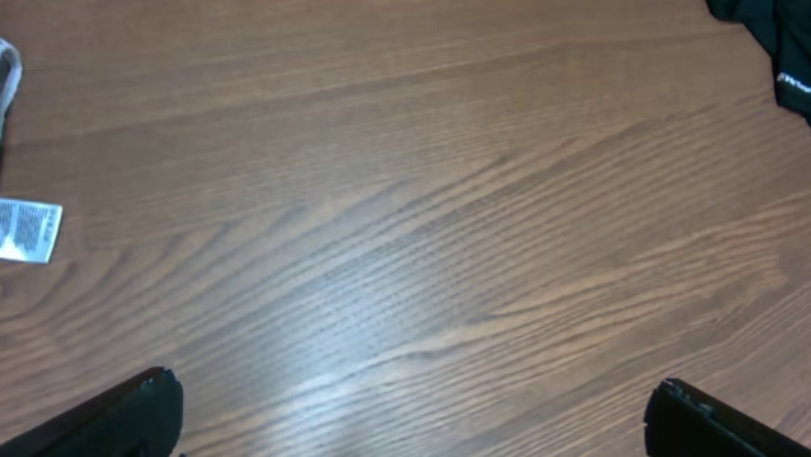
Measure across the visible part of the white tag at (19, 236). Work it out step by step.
Real size ≈ 3.5 cm
Endpoints: (17, 259), (24, 202)
Size in pixels = √((24 - 17)² + (259 - 202)²) = 57 px
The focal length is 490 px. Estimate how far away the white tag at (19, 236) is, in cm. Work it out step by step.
Distance from the camera = focal length × real size / size in pixels = 490 × 3.5 / 57 = 30.1 cm
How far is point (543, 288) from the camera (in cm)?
38.7
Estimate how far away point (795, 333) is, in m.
0.439
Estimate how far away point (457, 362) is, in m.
0.347
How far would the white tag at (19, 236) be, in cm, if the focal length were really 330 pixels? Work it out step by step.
Distance from the camera = focal length × real size / size in pixels = 330 × 3.5 / 57 = 20.3 cm
